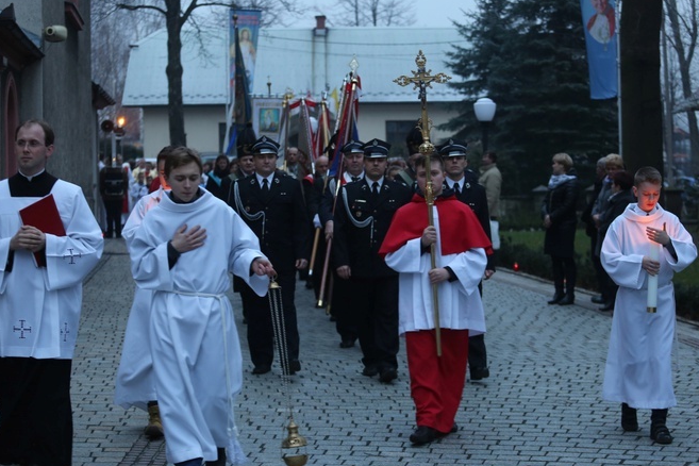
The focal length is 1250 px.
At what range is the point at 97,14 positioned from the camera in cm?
3722

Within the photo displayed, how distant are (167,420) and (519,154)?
33.5m

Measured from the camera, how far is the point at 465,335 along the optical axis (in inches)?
335

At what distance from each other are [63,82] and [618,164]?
955 cm

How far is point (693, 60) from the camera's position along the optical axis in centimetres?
4407

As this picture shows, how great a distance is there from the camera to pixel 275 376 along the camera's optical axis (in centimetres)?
1089

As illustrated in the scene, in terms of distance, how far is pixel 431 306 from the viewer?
845cm

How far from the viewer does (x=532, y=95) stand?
38214 millimetres

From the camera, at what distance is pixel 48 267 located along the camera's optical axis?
7.08m

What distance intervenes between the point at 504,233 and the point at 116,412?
2514 cm

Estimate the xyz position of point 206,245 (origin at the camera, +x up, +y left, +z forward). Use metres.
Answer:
(-0.07, 0.79, 6.95)

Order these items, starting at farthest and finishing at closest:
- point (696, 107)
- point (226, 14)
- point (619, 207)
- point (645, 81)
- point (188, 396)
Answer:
point (226, 14)
point (696, 107)
point (645, 81)
point (619, 207)
point (188, 396)

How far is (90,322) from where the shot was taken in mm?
14224

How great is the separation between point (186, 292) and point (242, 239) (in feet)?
1.51

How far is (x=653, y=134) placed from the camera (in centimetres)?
1643

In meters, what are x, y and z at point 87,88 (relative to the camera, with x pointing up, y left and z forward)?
(2.80, 5.08, 24.32)

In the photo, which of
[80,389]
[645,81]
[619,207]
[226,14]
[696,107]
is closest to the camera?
[80,389]

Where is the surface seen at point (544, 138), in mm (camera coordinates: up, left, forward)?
(2927, -6052, 38835)

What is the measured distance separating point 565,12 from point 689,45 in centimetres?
540

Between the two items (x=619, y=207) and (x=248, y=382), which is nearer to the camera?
(x=248, y=382)

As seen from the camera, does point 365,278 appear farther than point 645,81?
No

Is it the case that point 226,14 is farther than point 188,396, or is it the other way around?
point 226,14

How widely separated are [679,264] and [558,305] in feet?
26.6
